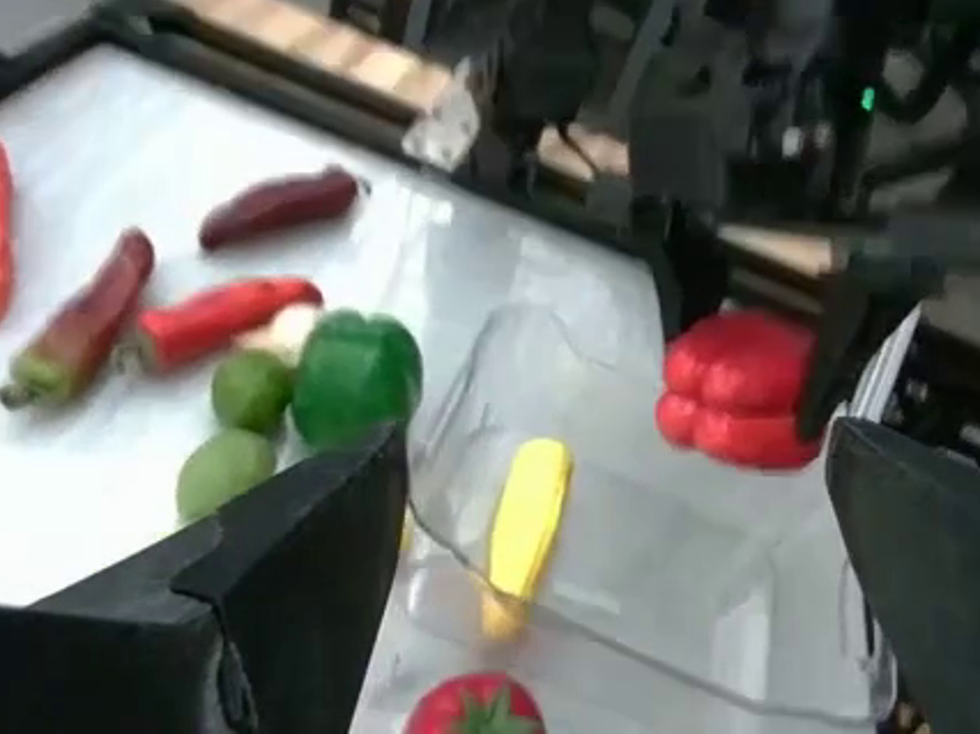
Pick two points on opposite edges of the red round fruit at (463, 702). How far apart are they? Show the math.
Physical size ≈ 5.2 cm
Edge pixels: (419, 702), (534, 702)
Size in pixels = 534 - 419 = 115 px
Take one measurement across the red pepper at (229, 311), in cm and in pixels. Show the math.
Physical size ≈ 11.4 cm
Edge pixels: (136, 349), (307, 281)
Size in pixels = √((307 - 136)² + (349 - 281)²) = 184 px
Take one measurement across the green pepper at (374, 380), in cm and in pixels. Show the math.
Physical size ≈ 7.1 cm
Edge pixels: (295, 380), (422, 380)
Size in pixels = 422 - 295 = 127 px
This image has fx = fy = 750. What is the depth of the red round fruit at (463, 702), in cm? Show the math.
Depth = focal length × physical size / size in pixels = 750 × 5.2 / 115 = 33.9 cm
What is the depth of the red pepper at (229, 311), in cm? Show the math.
Depth = focal length × physical size / size in pixels = 750 × 11.4 / 184 = 46.5 cm
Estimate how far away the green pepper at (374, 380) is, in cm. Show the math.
Depth = focal length × physical size / size in pixels = 750 × 7.1 / 127 = 41.9 cm
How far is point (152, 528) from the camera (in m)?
0.397
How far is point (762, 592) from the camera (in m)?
0.493
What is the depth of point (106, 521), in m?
0.392
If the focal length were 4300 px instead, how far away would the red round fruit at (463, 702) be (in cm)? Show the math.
Depth = focal length × physical size / size in pixels = 4300 × 5.2 / 115 = 194.4 cm
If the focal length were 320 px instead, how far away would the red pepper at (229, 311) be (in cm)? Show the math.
Depth = focal length × physical size / size in pixels = 320 × 11.4 / 184 = 19.8 cm
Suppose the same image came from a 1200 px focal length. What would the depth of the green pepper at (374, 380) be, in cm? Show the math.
Depth = focal length × physical size / size in pixels = 1200 × 7.1 / 127 = 67.1 cm
